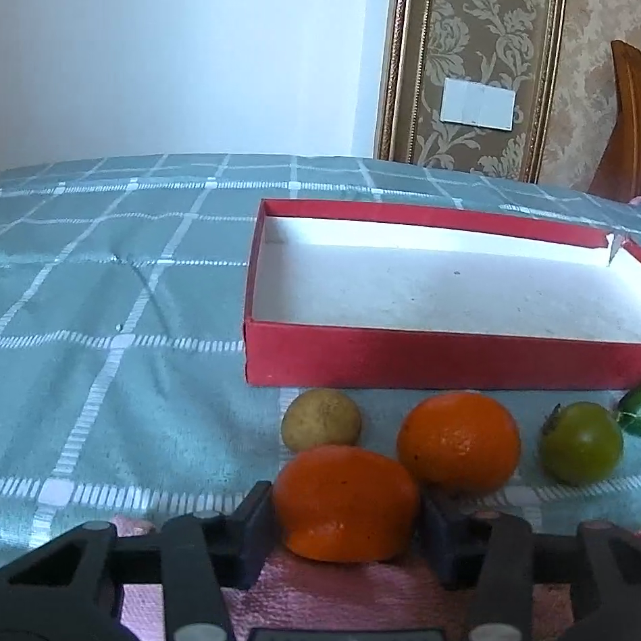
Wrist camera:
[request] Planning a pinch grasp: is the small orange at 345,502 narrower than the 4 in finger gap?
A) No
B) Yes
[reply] B) Yes
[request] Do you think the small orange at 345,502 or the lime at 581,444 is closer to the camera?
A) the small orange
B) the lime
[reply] A) the small orange
